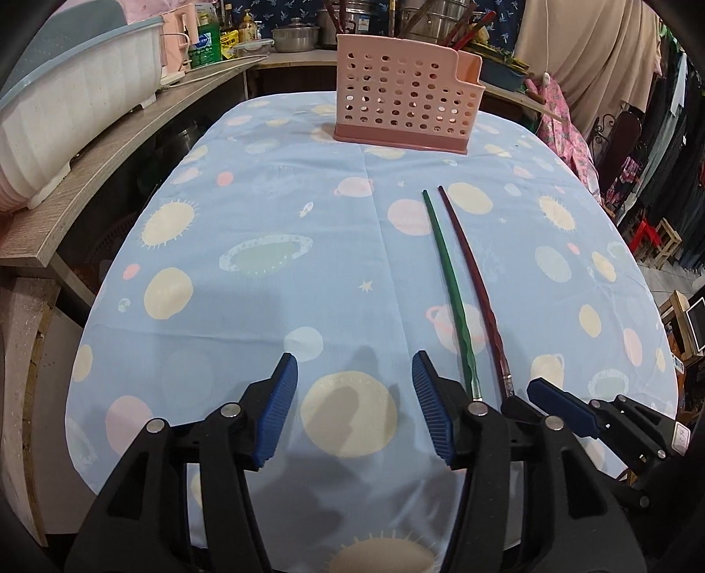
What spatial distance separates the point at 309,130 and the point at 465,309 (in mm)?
313

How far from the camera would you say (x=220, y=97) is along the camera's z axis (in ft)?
1.878

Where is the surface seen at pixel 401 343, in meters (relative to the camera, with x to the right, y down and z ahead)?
(0.031, 0.036, 0.168)

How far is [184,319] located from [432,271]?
0.616 ft

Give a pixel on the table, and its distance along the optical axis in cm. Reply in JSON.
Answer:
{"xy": [247, 212], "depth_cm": 23.0}

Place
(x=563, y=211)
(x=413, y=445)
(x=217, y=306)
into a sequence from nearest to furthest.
(x=413, y=445), (x=217, y=306), (x=563, y=211)

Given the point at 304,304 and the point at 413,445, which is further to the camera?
the point at 304,304

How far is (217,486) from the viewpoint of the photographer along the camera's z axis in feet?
0.142

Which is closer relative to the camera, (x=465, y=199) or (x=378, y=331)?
(x=378, y=331)

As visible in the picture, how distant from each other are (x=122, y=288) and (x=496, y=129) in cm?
62.5

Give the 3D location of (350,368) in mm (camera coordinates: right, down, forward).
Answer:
(-2, 50, 158)

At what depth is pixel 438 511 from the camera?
0.107 m

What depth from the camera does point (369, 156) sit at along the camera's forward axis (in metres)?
0.290

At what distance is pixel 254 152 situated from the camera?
0.293 metres

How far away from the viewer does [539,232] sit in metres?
0.243

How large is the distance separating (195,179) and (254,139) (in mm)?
106

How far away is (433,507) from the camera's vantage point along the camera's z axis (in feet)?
0.357

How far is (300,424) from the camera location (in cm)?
13.7
